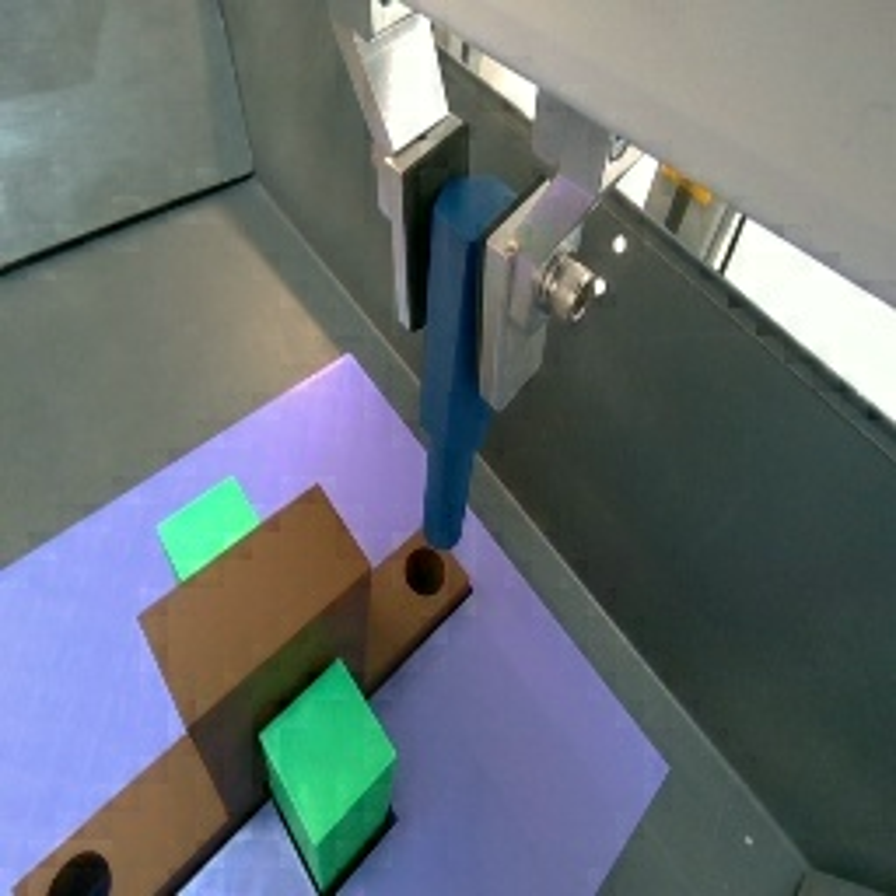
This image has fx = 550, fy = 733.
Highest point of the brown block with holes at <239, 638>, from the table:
0.132 m
